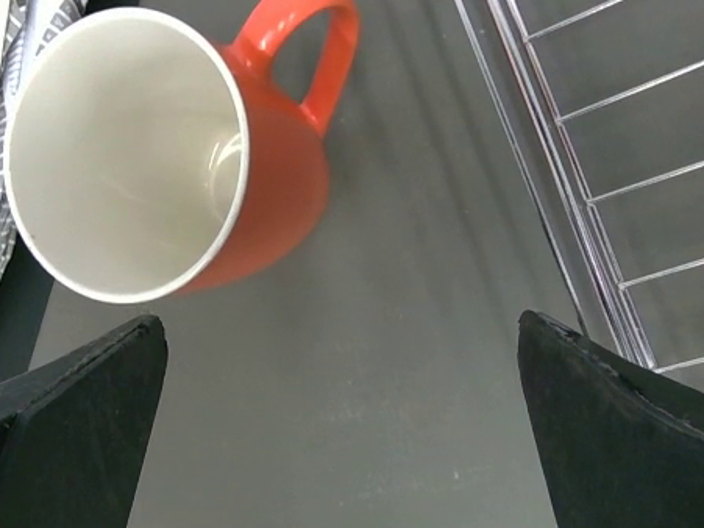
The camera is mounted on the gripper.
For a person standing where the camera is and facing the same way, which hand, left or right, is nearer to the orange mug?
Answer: left
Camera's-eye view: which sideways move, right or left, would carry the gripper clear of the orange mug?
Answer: right
